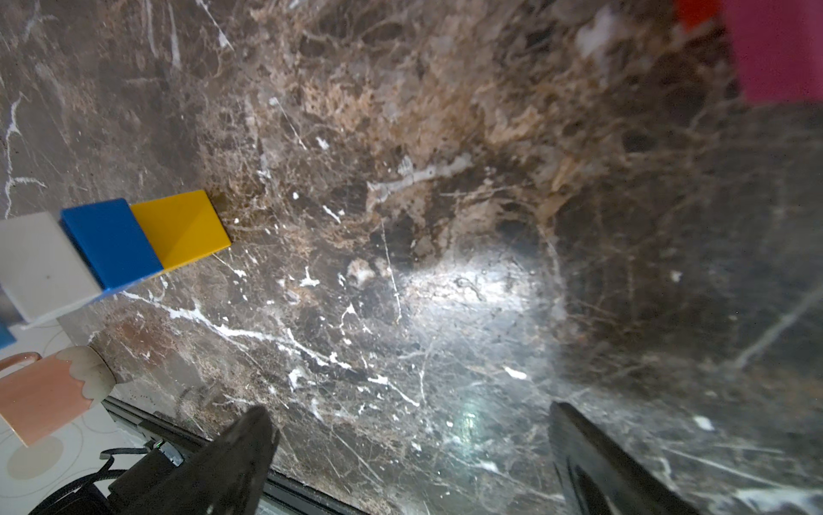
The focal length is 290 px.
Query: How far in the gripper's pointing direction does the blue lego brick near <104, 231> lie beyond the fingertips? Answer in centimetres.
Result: Roughly 4.1 centimetres.
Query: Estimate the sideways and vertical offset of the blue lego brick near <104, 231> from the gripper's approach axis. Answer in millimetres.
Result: 121 millimetres left, 46 millimetres up.
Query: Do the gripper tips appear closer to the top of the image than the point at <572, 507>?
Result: Yes.
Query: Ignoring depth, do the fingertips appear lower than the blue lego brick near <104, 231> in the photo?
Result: Yes.
